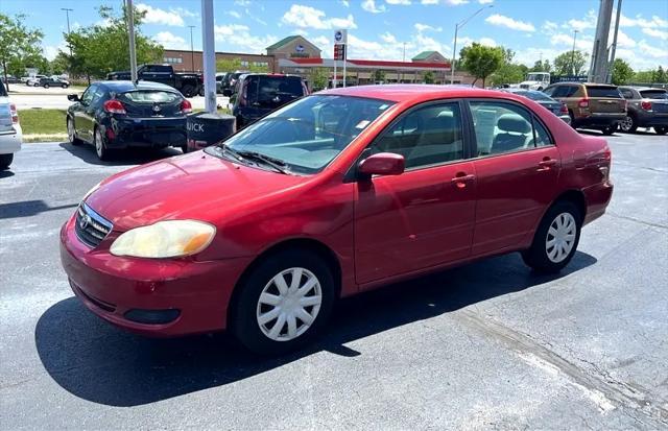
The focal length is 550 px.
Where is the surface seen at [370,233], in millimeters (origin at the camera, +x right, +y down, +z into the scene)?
(240, 118, 3689)

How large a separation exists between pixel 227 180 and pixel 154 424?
1.49 meters

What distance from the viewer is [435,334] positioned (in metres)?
3.89

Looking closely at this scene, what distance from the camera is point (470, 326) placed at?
404 centimetres

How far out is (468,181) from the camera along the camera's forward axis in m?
4.19

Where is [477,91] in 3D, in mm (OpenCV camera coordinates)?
(1181, -1022, 4562)

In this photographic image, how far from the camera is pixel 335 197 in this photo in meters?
3.51

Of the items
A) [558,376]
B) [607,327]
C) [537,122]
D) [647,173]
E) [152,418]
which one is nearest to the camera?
[152,418]

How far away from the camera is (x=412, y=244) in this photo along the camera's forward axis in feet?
12.9

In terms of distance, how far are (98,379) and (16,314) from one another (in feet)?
3.97

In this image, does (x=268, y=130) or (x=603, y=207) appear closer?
(x=268, y=130)

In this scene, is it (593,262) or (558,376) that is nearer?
(558,376)

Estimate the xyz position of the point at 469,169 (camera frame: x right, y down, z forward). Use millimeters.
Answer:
(1030, -350, 4227)

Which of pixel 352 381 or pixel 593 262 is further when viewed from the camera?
pixel 593 262

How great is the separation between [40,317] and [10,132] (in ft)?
18.1

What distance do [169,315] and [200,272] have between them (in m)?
0.30

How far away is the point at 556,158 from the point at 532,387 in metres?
2.33

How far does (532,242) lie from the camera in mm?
4914

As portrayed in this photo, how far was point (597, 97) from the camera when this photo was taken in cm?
1884

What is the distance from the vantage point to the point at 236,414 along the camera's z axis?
2898mm

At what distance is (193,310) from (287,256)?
2.06 ft

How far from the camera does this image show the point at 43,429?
2732mm

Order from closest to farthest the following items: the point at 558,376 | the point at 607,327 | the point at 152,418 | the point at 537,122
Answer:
the point at 152,418 → the point at 558,376 → the point at 607,327 → the point at 537,122
